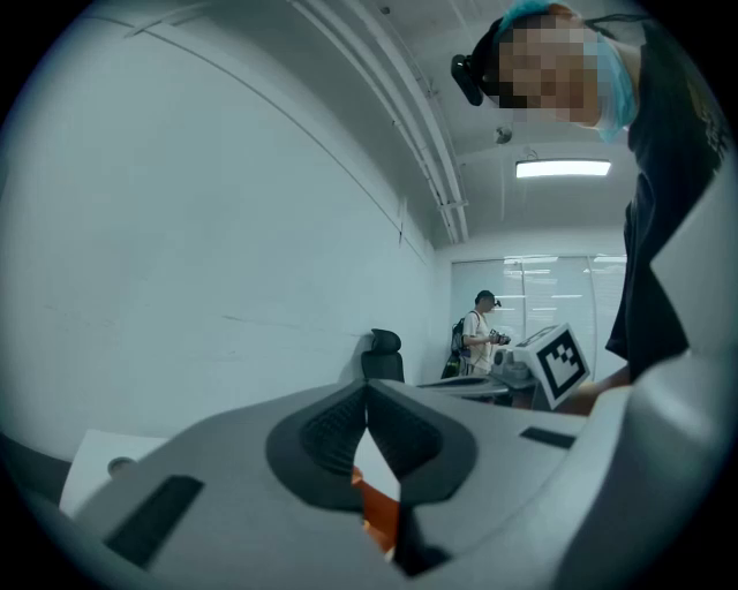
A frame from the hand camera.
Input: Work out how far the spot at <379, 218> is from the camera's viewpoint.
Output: It's roughly 140.2 cm from the lens.
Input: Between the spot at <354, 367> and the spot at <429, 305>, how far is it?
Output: 172.9 cm or so.
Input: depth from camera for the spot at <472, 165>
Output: Maybe 206.4 cm.
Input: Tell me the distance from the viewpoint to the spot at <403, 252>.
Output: Roughly 175.7 cm.
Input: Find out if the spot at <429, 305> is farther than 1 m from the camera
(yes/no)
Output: Yes
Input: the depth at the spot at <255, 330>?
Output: It's about 61.5 cm away.
